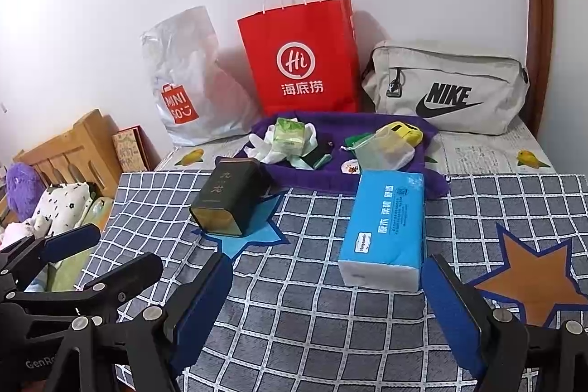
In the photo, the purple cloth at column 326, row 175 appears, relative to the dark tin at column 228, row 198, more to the right.
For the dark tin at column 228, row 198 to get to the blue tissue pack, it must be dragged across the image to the right.
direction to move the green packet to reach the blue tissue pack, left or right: right
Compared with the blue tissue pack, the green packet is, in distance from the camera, farther.
